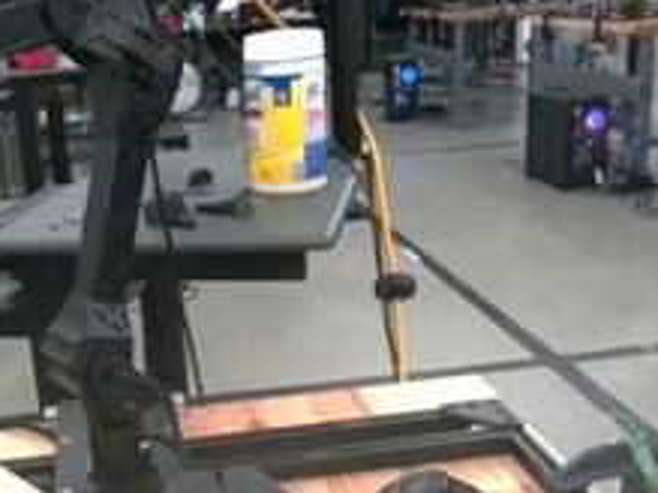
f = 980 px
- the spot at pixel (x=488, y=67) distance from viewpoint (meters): 6.86
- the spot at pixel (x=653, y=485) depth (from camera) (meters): 0.47
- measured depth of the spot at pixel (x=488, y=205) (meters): 5.29
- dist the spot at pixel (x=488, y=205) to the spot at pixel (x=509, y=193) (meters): 0.26
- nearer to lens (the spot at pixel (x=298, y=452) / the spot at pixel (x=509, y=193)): spot at pixel (x=298, y=452)
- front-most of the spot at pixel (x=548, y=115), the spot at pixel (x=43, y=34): spot at pixel (x=43, y=34)
